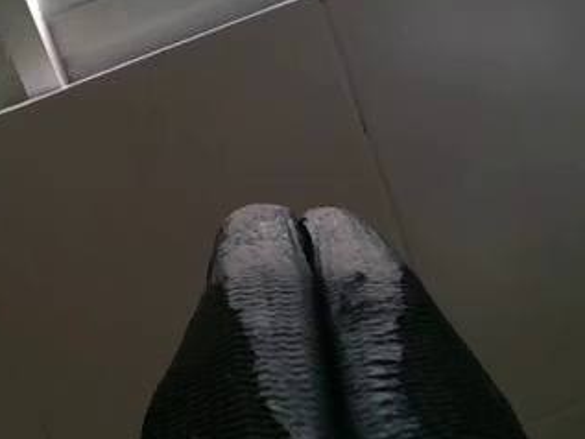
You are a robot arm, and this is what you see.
As far as I can tell, pixel (454, 391) is 64 mm from the camera.
The distance between the lens and pixel (154, 154) is 329 mm.
In this image, the depth of pixel (207, 434) is roughly 61 mm.
The camera sees pixel (272, 292) at a depth of 73 mm.
Relative to the camera, pixel (244, 399) sits at a depth of 62 mm.
Looking through the camera, pixel (403, 371) is about 65 mm away.
